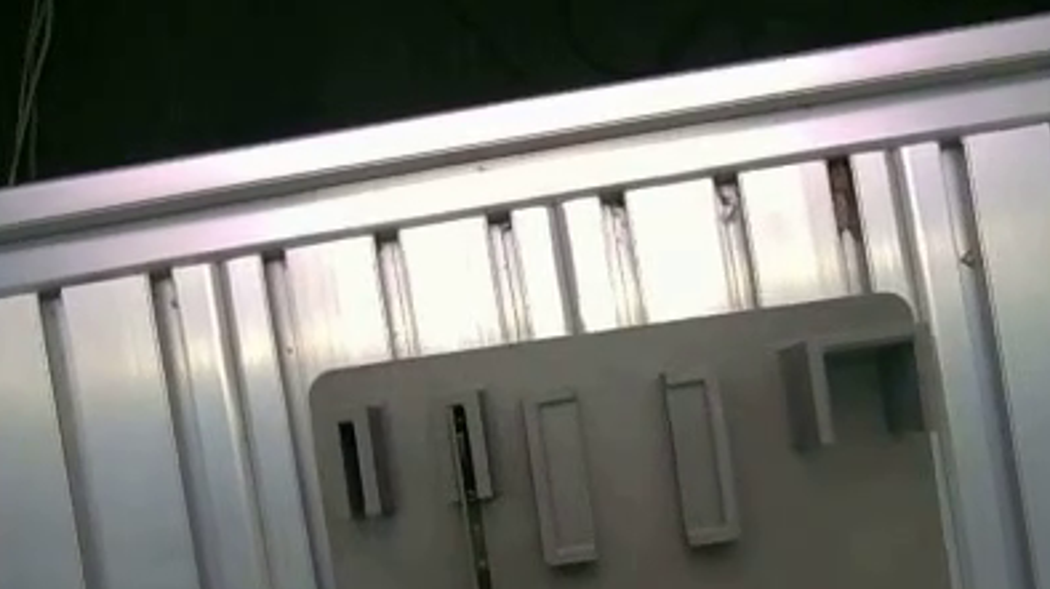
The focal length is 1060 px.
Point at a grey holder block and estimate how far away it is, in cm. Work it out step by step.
Pixel: (699, 441)
Edges: (689, 373), (715, 544)
Size in pixels = sqrt((715 - 689)^2 + (544 - 373)^2) = 173 px
Physical size: about 5.7 cm
Depth = focal length * physical size / size in pixels = 1060 * 5.7 / 173 = 34.9 cm
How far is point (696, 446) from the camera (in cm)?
34.8
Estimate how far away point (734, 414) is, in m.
0.356
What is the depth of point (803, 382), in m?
0.332
